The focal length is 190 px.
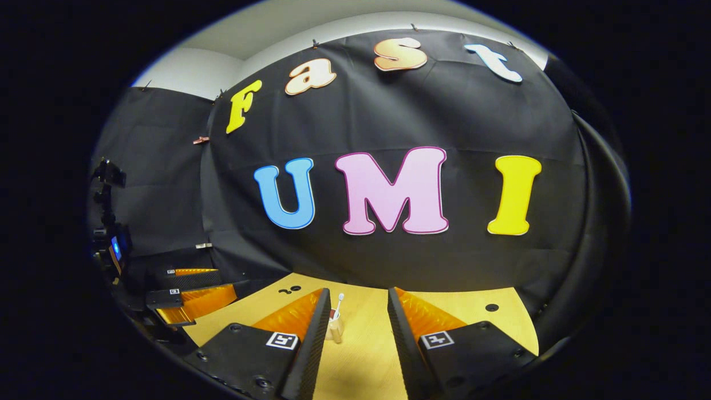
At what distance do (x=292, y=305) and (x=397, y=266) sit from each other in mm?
629

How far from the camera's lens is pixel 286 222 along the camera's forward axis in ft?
2.532

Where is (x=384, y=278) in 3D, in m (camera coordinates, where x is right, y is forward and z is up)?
(0.123, 0.696, -0.371)

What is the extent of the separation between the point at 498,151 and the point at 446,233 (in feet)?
1.224

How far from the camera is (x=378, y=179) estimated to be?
61.8cm

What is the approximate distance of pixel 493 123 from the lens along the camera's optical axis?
1.416 ft

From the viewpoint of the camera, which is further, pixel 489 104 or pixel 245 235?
pixel 245 235

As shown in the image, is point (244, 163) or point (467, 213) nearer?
point (467, 213)

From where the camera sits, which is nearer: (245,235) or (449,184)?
(449,184)

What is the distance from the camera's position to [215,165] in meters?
0.866

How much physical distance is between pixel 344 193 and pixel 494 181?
0.537 m

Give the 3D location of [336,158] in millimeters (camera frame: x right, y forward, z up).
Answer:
(-71, 657, 175)

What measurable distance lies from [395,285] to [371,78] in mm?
961

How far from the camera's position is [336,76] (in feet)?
1.943

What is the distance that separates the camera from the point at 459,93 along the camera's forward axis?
17.77 inches

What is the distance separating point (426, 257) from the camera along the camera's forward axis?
61.3cm

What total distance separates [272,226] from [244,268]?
0.401 meters

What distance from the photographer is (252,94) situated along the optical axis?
2.345 feet

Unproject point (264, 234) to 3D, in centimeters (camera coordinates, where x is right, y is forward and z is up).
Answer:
(-47.2, 84.9, -19.7)

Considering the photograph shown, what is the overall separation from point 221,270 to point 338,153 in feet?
3.416

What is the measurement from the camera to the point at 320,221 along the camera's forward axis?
0.724 metres
